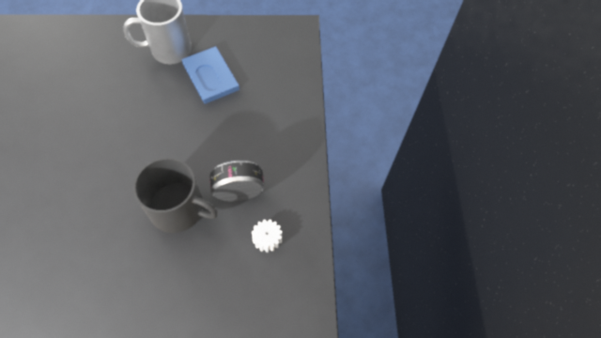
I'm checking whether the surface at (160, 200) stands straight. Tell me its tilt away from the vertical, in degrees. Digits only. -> 90
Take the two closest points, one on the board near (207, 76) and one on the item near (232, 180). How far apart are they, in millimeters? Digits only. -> 170
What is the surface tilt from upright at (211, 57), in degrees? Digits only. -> 90
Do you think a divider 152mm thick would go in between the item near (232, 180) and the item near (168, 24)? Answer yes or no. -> yes
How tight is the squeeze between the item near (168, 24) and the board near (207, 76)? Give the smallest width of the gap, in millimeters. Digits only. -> 7
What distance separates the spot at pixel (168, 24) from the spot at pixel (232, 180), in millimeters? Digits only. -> 319
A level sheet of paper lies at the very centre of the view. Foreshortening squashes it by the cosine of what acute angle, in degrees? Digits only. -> 27
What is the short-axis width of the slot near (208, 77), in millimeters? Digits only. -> 34
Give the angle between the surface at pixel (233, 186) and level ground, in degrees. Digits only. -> 89
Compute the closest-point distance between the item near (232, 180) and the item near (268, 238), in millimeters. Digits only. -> 46
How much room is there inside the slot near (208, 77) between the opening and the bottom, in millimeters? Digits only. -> 4
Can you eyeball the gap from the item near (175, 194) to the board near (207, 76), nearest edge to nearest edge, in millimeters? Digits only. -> 163
